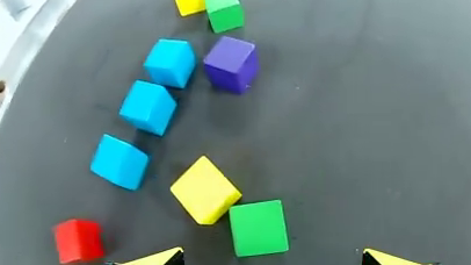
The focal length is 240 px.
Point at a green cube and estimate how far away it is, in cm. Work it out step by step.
Position in the image: (256, 222)
Opposite edges: (232, 233), (284, 225)
Size in the image = √((284 - 232)² + (233 - 225)²) = 53 px
Actual size ≈ 3.0 cm
Distance from the camera = focal length · actual size / size in the image = 240 · 3.0 / 53 = 13.6 cm
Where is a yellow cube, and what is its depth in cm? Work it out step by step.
Position in the image: (203, 190)
Opposite edges: (185, 172), (224, 212)
Size in the image = √((224 - 185)² + (212 - 172)²) = 56 px
Actual size ≈ 3.5 cm
Distance from the camera = focal length · actual size / size in the image = 240 · 3.5 / 56 = 15.0 cm
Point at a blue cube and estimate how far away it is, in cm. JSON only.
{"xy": [120, 163], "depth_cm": 14.8}
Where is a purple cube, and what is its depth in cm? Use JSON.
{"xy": [231, 64], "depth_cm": 16.5}
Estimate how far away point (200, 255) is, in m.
0.161
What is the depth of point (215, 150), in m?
0.180
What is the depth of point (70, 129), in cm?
19.0
